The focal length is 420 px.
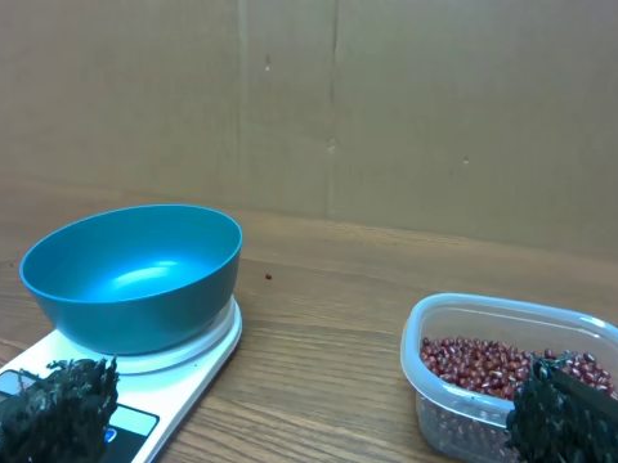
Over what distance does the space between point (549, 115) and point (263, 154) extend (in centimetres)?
39.5

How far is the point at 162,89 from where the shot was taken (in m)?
0.656

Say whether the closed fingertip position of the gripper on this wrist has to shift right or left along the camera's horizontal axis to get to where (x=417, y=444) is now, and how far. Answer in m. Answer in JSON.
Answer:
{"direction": "right", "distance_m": 0.074}

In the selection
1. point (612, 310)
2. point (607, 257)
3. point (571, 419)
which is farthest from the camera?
point (607, 257)

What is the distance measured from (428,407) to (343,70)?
1.470 ft

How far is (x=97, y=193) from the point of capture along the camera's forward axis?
0.745 meters

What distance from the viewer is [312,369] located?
1.167ft

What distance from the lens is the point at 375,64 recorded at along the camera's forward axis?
54.9cm

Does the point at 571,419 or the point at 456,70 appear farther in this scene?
the point at 456,70

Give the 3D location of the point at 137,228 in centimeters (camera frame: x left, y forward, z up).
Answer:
(16.6, 40.9, 0.3)

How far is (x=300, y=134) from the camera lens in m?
0.616

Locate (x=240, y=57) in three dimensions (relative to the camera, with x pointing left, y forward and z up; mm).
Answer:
(99, 601, 251)

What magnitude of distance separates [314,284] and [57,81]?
22.97 inches

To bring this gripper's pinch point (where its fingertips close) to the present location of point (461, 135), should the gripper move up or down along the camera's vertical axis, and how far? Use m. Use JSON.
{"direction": "up", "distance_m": 0.162}

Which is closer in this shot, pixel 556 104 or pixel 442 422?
pixel 442 422

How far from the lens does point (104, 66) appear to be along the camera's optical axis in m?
0.672

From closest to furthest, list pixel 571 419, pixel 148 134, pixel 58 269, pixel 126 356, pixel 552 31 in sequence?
pixel 571 419, pixel 126 356, pixel 58 269, pixel 552 31, pixel 148 134

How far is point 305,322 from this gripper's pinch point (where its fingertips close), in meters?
0.325

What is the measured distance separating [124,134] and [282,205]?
0.299 m

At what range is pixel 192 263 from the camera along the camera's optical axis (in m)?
0.415

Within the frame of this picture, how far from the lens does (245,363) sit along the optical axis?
0.363 meters

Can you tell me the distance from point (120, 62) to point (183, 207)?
0.392 meters

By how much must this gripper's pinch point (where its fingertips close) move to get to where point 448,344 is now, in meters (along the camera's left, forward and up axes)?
(-0.106, 0.228, -0.053)

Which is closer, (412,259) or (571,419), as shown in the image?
(571,419)

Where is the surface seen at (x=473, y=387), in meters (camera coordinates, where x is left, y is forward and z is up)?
(-0.111, 0.278, -0.106)

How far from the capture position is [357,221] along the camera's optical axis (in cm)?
63.9

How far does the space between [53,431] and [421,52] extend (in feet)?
1.822
